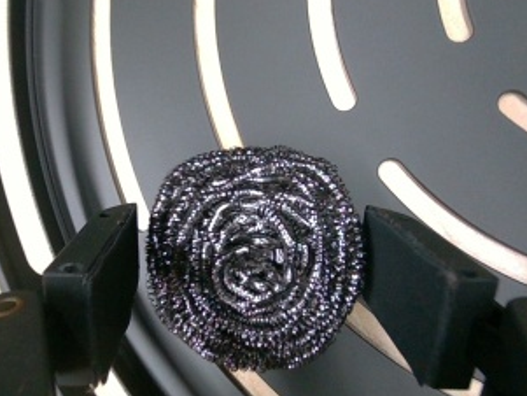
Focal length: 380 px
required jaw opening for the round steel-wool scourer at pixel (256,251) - 4.9 centimetres
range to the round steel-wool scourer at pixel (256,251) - 8.2 centimetres
